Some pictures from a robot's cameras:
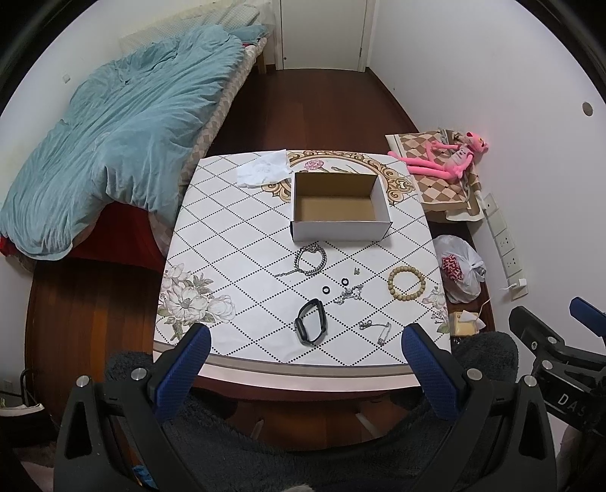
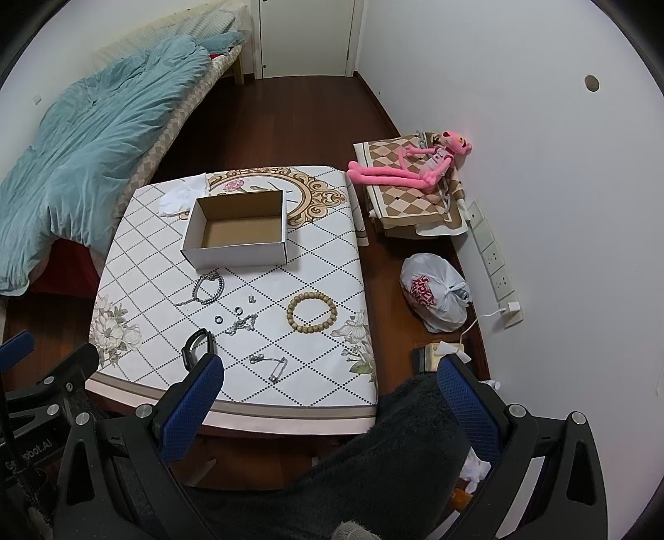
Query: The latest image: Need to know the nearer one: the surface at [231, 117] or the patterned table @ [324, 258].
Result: The patterned table @ [324, 258]
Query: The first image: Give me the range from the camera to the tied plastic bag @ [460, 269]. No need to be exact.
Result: 27 inches
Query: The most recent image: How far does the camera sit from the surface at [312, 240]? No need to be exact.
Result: 19 inches
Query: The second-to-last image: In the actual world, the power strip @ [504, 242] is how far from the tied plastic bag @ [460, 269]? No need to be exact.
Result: 9 inches
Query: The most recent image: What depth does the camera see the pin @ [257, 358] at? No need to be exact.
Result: 15 inches
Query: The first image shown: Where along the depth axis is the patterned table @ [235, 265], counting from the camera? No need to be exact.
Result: 17 inches
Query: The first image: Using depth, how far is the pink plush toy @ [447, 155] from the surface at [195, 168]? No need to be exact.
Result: 41 inches
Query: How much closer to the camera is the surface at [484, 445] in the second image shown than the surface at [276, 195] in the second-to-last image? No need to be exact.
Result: 17 inches
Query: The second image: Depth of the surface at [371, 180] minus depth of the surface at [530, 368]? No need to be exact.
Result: 13 inches
